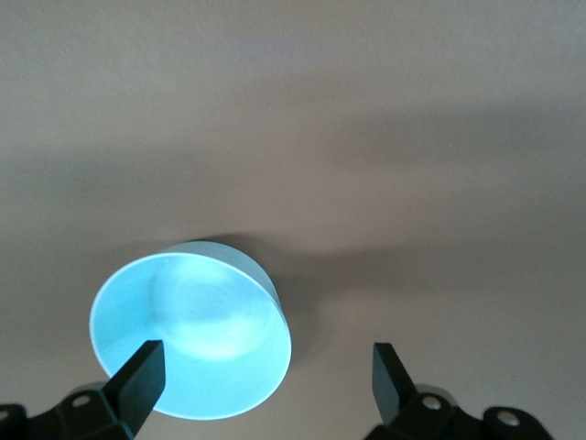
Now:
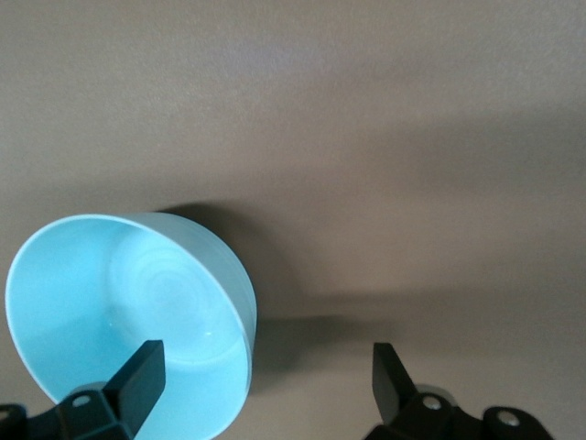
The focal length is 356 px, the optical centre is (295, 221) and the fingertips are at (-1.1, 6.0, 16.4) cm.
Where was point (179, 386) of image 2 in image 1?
[219, 370]
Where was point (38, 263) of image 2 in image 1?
[109, 299]
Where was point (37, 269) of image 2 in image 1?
[108, 303]
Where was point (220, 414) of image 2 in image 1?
[259, 388]
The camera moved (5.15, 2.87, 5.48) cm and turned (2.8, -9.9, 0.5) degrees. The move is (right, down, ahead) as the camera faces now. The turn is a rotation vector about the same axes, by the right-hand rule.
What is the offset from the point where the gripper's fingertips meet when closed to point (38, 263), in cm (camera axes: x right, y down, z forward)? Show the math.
Same point in image 1: (109, 299)
Lens distortion: small
With the camera's turn undone = (109, 299) rotated by (-2.8, 9.9, -0.5) degrees = (181, 313)
Shift in x = 181 − 38 = 143 px
Pixels from centre = 181 − 295 = -114 px
Depth = (focal length × move right − pixels from centre × move ahead) / shift = (356 × 5.15 − (-114) × 5.48) / 143 = (1833.4 − (-624.72)) / 143 = 2458.12 / 143 = 17.2 cm
Right of the camera ≈ -12.6 cm
Down from the camera ≈ 2.1 cm
Offset = (right, down, depth) − fingertips = (-12.6, 2.1, 17.2) − (-1.1, 6.0, 16.4) = (-11.5, -3.9, 0.8) cm
Between the fingers? no
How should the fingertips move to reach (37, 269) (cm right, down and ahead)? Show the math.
Same point in image 1: (108, 303)
Lens distortion: small
With the camera's turn undone = (108, 303) rotated by (-2.8, 9.9, -0.5) degrees = (180, 316)
Shift in x = 180 − 37 = 143 px
Pixels from centre = 180 − 295 = -115 px
Depth = (focal length × move right − pixels from centre × move ahead) / shift = (356 × 5.15 − (-115) × 5.48) / 143 = (1833.4 − (-630.2)) / 143 = 2463.6 / 143 = 17.2 cm
Right of the camera ≈ -12.7 cm
Down from the camera ≈ 2.4 cm
Offset = (right, down, depth) − fingertips = (-12.7, 2.4, 17.2) − (-1.1, 6.0, 16.4) = (-11.6, -3.6, 0.8) cm
Between the fingers? no
